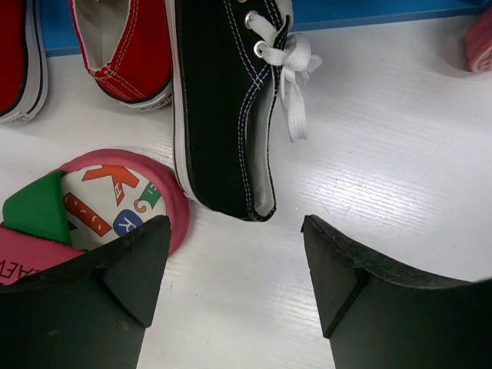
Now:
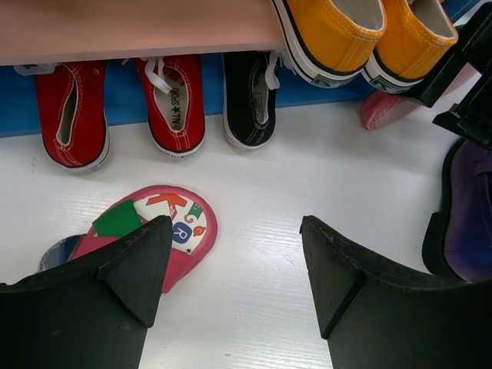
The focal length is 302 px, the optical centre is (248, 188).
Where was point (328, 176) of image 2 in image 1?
[382, 151]
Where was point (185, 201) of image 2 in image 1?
[137, 180]
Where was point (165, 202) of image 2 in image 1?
[109, 178]
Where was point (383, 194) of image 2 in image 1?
[475, 190]
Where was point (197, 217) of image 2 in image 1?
[152, 205]
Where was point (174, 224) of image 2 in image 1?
[119, 211]
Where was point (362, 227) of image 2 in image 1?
[425, 240]
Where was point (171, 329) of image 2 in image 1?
hidden
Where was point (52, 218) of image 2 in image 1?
out of view
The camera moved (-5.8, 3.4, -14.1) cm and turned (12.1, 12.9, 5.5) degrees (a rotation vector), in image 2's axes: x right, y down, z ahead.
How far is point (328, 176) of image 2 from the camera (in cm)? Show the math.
Match in image 1: (382, 151)
Lens distortion: small
Without the rotation = (382, 151) rotated by (-12.1, -12.9, -5.5) degrees = (305, 207)
Disparity in y = 207 − 176 = 31 px
Pixels from centre = 207 − 188 = 19 px
Depth = (focal length × move down − pixels from centre × move ahead) ÷ disparity = (302 × 3.4 − 19 × (-14.1)) ÷ 31 = (1026.8 − (-267.9)) ÷ 31 = 1294.7 ÷ 31 = 41.8 cm
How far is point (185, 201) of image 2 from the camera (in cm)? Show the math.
Match in image 1: (137, 180)
Lens distortion: small
Without the rotation = (137, 180) rotated by (-12.1, -12.9, -5.5) degrees = (50, 264)
Disparity in x = 50 − 185 = -135 px
Pixels from centre = 50 − 248 = -198 px
Depth = (focal length × move right − pixels from centre × move ahead) ÷ disparity = (302 × (-5.8) − (-198) × (-14.1)) ÷ (-135) = (-1751.6 − 2791.8) ÷ (-135) = -4543.4 ÷ (-135) = 33.7 cm
